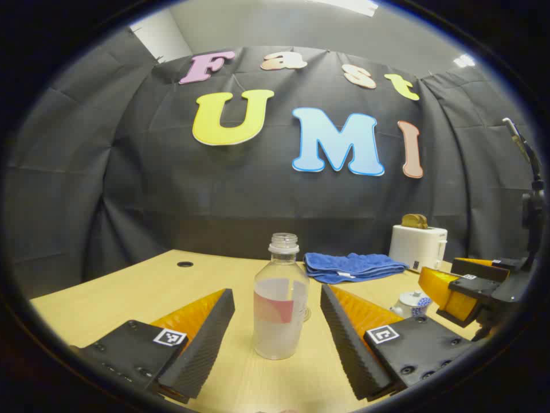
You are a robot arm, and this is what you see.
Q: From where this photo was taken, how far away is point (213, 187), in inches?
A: approx. 26.1 inches
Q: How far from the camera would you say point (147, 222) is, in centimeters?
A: approx. 65.3 centimeters
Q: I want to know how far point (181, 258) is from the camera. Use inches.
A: approx. 23.8 inches
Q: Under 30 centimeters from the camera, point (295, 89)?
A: no
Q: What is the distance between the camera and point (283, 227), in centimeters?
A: approx. 66.4 centimeters
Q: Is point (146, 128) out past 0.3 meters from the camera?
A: yes
